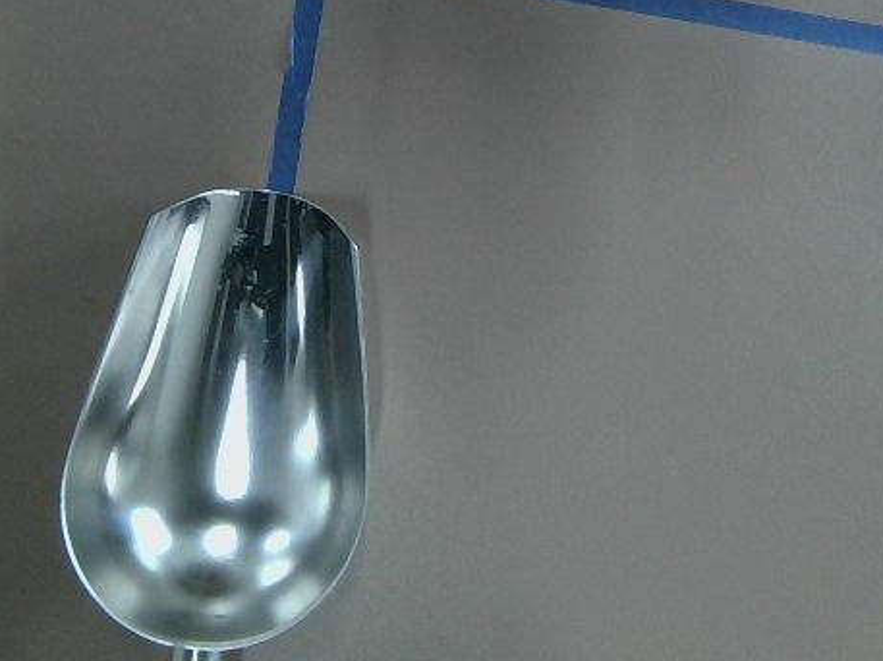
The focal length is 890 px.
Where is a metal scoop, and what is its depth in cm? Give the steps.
Pixel: (213, 480)
Edge pixels: (72, 440), (366, 440)
Apparent span = 366 - 72 = 294 px
Real span ≈ 9.6 cm
Depth = focal length · real span / apparent span = 890 · 9.6 / 294 = 29.1 cm
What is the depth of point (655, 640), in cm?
33.7
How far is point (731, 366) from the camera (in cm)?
33.2
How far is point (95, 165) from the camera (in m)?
0.318
